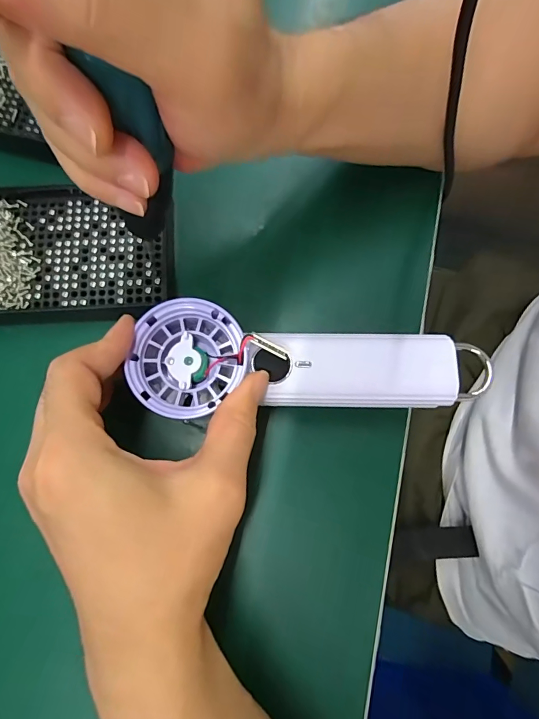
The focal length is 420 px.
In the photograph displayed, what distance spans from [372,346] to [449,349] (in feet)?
0.137

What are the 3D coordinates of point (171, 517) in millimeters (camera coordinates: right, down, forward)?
(-39, 62, 160)

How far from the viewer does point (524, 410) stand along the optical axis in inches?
12.63

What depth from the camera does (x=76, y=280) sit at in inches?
10.30

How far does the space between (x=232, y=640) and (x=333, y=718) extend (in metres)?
0.067

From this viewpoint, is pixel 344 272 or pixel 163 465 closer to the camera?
pixel 163 465

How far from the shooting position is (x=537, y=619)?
0.278 metres

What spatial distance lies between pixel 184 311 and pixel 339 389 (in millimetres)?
93

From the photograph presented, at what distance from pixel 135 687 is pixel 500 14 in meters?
0.352

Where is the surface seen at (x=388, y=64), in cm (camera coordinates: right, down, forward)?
(5.4, -13.6, 19.6)

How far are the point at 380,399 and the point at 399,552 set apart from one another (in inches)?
8.44

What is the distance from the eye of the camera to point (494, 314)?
0.420 m

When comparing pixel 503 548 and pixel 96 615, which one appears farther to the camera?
pixel 503 548

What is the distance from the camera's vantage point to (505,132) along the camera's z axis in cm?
26.7

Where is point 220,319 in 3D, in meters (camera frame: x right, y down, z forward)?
(-0.026, -0.021, 0.218)

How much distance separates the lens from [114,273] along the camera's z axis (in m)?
0.264

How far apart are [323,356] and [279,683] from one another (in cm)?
17.2

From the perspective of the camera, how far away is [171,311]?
0.217 metres

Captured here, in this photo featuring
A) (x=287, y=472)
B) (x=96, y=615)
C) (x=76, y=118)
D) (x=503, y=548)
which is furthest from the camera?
(x=503, y=548)

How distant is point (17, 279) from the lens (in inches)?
10.07

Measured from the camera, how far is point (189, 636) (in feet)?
0.524

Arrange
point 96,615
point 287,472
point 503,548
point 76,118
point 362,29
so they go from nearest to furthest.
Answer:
point 76,118, point 96,615, point 362,29, point 287,472, point 503,548

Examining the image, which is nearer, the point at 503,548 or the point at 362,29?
the point at 362,29
